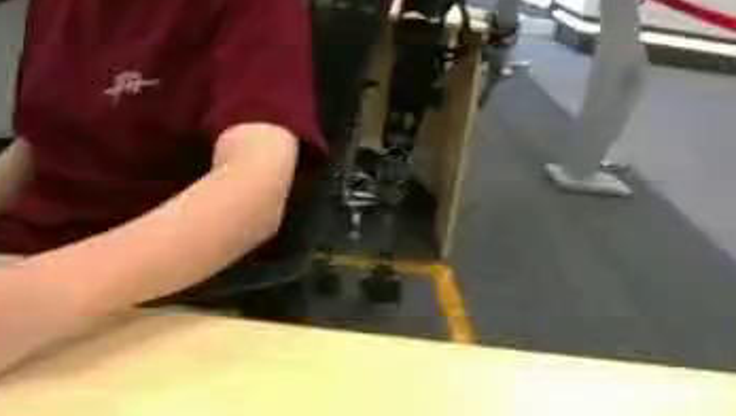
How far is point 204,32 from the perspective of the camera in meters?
0.807

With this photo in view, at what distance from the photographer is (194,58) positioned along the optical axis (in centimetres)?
80.9

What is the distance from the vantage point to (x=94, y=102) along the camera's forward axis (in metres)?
0.819

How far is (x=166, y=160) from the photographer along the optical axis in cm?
82.8

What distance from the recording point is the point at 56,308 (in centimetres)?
57.9
